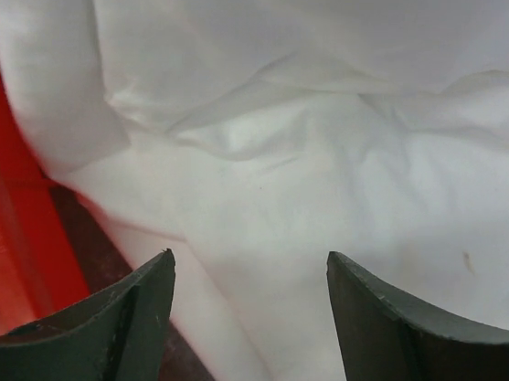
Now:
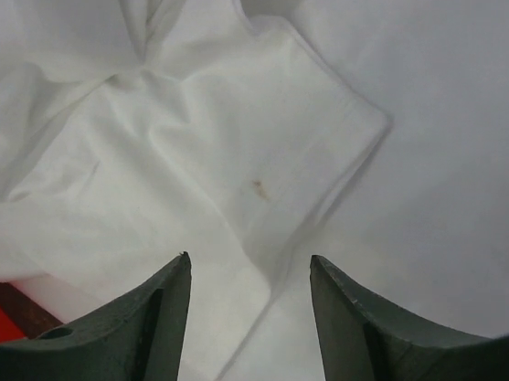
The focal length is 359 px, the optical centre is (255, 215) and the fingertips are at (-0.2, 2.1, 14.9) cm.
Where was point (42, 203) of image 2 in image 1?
[208, 160]
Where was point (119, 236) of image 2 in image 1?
[279, 234]
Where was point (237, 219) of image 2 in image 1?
[425, 275]
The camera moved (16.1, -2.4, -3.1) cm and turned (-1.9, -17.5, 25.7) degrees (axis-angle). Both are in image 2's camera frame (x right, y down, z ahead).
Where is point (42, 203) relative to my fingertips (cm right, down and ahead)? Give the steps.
Match in image 1: (208, 160)
Lens distortion: small
Corrected for the turn = (208, 160) rotated by (1.9, 17.5, -25.7) degrees = (293, 150)
Shift in x = 293 - 42 = 251 px
Pixels from centre = 293 - 255 = 38 px
Depth = (focal length * move right - pixels from centre * move ahead) / shift = (359 * 16.1 - 38 * (-3.1)) / 251 = (5779.9 - (-117.8)) / 251 = 5897.7 / 251 = 23.5 cm
Right of the camera ≈ -14.1 cm
Down from the camera ≈ -0.8 cm
Offset = (right, down, depth) - fingertips = (-14.1, -0.8, 23.5) - (-0.2, 2.1, 14.9) = (-13.9, -2.9, 8.6) cm
Would the fingertips close on that exact spot? no
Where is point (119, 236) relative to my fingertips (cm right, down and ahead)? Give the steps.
Match in image 1: (279, 234)
Lens distortion: small
Corrected for the turn = (279, 234) rotated by (1.9, 17.5, -25.7) degrees = (395, 185)
Shift in x = 395 - 119 = 276 px
Pixels from centre = 395 - 255 = 140 px
Depth = (focal length * move right - pixels from centre * move ahead) / shift = (359 * 16.1 - 140 * (-3.1)) / 276 = (5779.9 - (-434)) / 276 = 6213.9 / 276 = 22.5 cm
Right of the camera = (x - centre x) * depth / focal length = (119 - 255) * 22.5 / 359 = -8.5 cm
Down from the camera = (y - centre y) * depth / focal length = (236 - 215) * 22.5 / 359 = 1.3 cm
Offset = (right, down, depth) - fingertips = (-8.5, 1.3, 22.5) - (-0.2, 2.1, 14.9) = (-8.3, -0.8, 7.6) cm
Would the fingertips close on that exact spot? no
